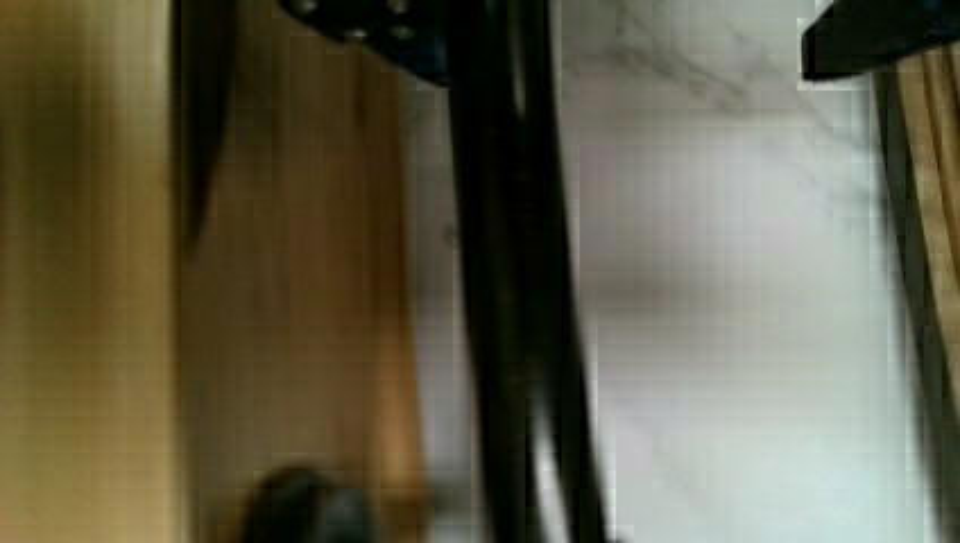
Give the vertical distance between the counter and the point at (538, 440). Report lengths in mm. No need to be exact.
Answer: 93 millimeters
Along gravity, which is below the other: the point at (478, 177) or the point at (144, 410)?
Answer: the point at (478, 177)
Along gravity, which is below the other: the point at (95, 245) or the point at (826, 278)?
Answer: the point at (826, 278)
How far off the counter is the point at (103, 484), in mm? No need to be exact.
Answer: 133 millimeters
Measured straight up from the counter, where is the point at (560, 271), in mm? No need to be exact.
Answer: 89 millimeters
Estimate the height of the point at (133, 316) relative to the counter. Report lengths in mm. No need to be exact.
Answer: 133 millimeters
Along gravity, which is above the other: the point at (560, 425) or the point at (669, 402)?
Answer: the point at (560, 425)
